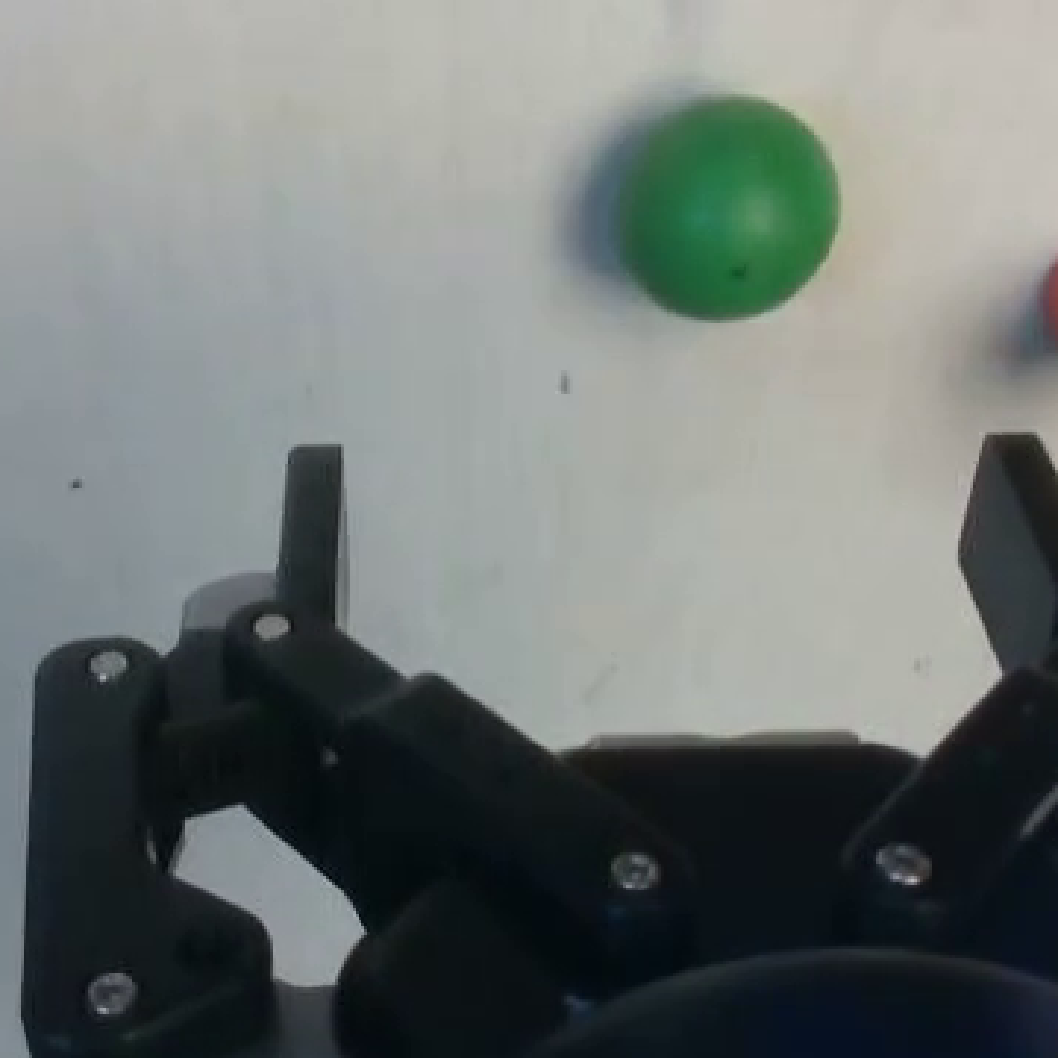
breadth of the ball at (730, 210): 1.7 in
